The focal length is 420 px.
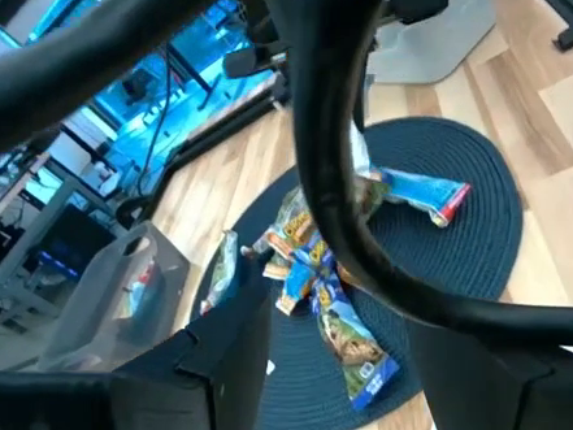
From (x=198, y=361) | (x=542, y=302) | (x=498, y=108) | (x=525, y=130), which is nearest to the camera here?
(x=198, y=361)

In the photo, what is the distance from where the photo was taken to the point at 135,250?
634mm

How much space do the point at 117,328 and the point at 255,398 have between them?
0.425 metres

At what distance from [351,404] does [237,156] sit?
21.57 inches

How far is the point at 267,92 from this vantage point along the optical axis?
0.847 metres

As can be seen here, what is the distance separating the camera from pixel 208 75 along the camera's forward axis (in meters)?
4.858

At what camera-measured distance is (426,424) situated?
0.256 meters

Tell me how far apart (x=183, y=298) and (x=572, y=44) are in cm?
51.7

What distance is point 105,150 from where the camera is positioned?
4631 mm

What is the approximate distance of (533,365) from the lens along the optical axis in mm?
60

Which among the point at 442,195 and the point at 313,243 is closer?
the point at 442,195

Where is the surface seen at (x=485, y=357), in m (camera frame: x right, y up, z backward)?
(0.032, -0.023, -0.066)

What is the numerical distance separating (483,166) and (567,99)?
0.091m

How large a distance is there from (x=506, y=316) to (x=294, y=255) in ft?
1.112

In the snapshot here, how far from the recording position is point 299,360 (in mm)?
354

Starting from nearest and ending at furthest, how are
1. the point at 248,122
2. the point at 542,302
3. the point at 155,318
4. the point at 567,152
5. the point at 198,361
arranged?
1. the point at 198,361
2. the point at 542,302
3. the point at 567,152
4. the point at 155,318
5. the point at 248,122

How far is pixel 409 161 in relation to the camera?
1.436ft

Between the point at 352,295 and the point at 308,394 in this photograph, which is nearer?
the point at 308,394

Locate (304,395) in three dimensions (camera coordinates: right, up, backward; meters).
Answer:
(0.014, -0.142, -0.327)

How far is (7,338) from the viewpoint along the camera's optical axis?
3.419 meters

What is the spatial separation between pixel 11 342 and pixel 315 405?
149.32 inches

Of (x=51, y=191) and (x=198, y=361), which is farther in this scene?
(x=51, y=191)

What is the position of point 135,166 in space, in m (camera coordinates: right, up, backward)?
(-1.566, 0.499, -4.450)
